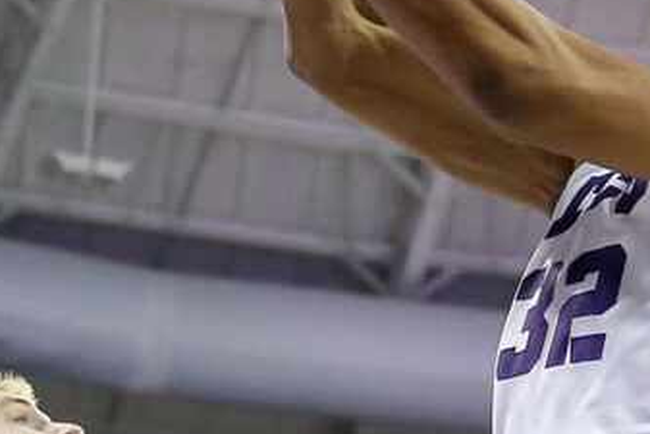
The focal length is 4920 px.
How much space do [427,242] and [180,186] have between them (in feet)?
7.67

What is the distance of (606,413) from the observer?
820 centimetres

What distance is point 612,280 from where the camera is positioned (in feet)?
27.8

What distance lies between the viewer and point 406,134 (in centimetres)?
966

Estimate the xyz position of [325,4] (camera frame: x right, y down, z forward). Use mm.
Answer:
(0, -406, 9417)

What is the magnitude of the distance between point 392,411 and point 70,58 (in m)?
3.94

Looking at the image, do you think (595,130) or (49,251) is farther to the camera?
(49,251)

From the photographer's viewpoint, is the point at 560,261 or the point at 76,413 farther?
the point at 76,413

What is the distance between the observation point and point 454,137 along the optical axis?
31.3ft

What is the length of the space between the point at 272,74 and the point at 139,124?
160cm

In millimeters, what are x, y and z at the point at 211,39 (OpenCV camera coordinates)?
(-940, -1467, 40766)

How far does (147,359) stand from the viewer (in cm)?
3929

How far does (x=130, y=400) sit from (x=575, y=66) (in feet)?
125

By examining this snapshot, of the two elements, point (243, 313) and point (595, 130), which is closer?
point (595, 130)

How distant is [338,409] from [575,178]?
31.4 meters

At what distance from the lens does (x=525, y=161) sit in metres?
9.56

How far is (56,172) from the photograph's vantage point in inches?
1656

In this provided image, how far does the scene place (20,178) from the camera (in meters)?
42.4

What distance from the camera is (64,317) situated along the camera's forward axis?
38.6 m

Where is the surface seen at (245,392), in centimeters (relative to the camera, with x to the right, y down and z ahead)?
(-64, 142, 3995)

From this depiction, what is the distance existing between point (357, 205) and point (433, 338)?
3.75 meters
